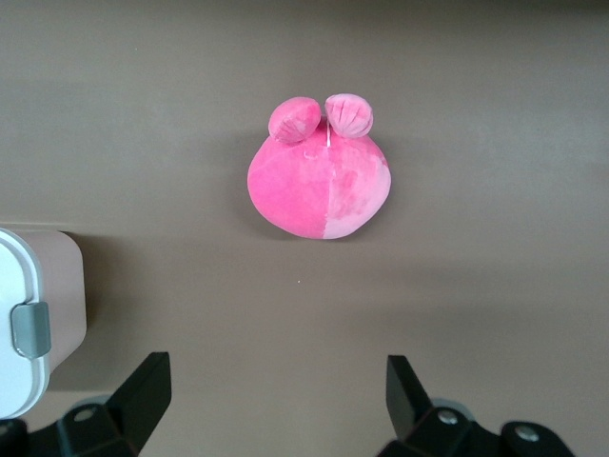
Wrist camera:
[request] how far away is the point at (539, 322) from the camera in this shot
[A] 218.3 centimeters
[B] 417.6 centimeters
[C] 114.1 centimeters
[D] 59.7 centimeters
[reply] D
[request] How far from the camera would you say the point at (227, 275) is?
[A] 57.8 centimeters
[B] 81.1 centimeters
[reply] A
[request] Any idea how far the point at (535, 47) is from the point at (539, 322)?
[A] 23.0 centimeters
[B] 42.8 centimeters
[reply] B
